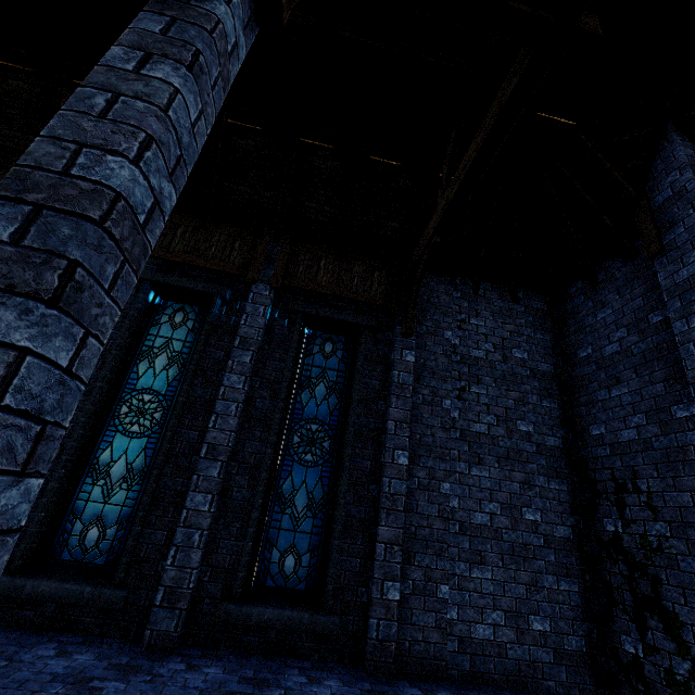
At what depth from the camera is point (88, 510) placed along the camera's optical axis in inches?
213

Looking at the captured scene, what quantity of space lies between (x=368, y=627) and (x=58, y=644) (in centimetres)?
397

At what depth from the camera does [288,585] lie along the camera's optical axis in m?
5.45

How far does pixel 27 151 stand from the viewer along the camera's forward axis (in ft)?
5.20

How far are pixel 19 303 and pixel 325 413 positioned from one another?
557 cm

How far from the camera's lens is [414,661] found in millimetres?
4980

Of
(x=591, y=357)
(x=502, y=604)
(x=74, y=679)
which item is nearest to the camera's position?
(x=74, y=679)

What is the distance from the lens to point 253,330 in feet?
21.3

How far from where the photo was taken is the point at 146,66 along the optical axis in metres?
1.94

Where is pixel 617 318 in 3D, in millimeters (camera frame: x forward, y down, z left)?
(6316, -523, -4905)

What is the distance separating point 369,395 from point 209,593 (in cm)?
395

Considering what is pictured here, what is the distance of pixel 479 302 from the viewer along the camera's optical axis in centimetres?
775

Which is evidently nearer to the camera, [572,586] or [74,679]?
[74,679]

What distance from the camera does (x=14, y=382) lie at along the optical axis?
1.23 meters

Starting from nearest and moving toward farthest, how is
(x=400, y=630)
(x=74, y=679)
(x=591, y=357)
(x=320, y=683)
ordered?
(x=74, y=679)
(x=320, y=683)
(x=400, y=630)
(x=591, y=357)

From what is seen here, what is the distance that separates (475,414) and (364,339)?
2577mm

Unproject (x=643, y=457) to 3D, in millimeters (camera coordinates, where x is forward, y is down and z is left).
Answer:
(5352, 1697, -4557)

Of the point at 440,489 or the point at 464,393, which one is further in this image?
the point at 464,393

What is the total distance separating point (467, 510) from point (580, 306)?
15.8 feet

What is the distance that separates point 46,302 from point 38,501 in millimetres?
5661

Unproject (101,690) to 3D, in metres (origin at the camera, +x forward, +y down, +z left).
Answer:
(3.54, 3.49, 2.50)

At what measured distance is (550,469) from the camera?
648 cm
